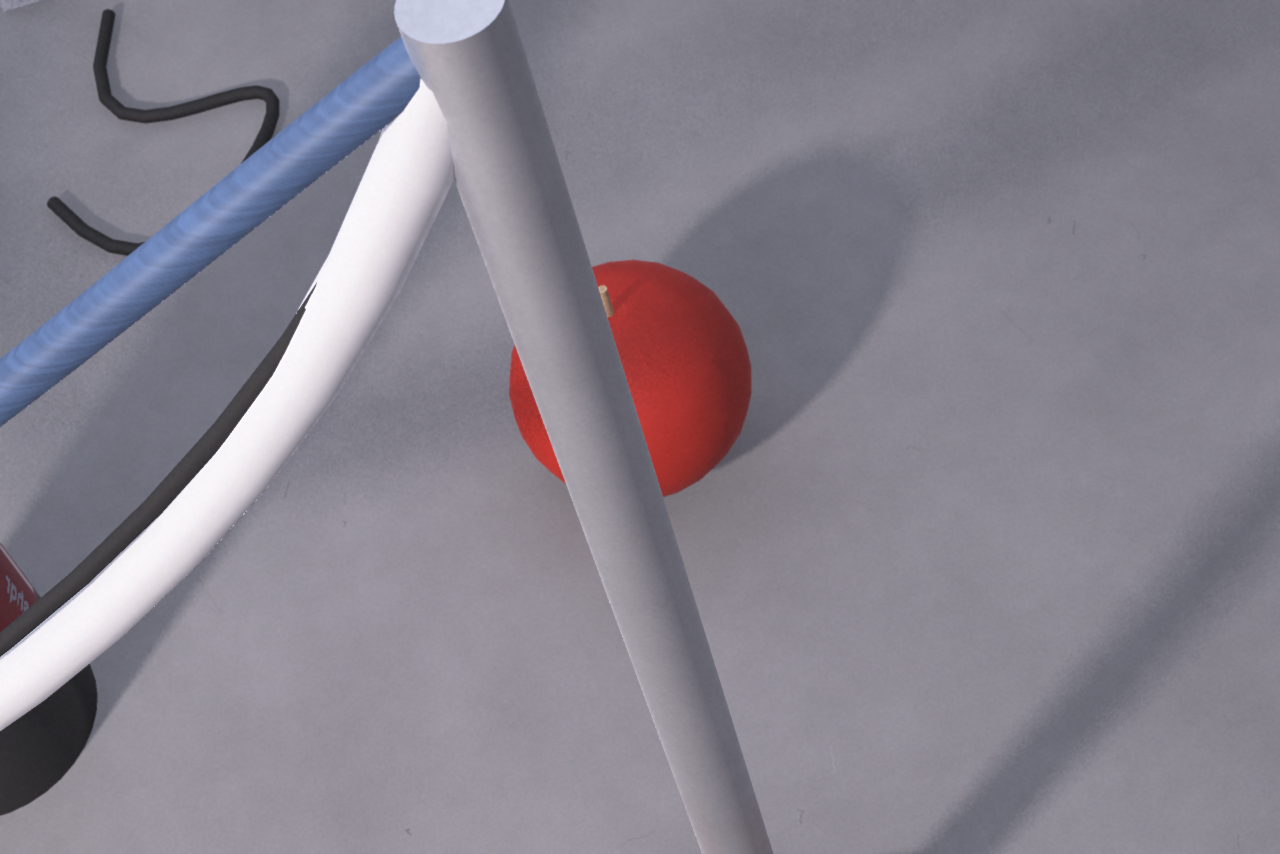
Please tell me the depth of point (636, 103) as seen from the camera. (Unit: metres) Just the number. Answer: 0.732
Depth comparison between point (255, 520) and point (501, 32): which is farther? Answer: point (255, 520)
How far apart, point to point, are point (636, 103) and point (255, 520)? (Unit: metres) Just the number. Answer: 0.179
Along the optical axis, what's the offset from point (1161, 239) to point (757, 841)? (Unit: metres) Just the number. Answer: -0.206
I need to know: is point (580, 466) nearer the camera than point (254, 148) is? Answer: yes
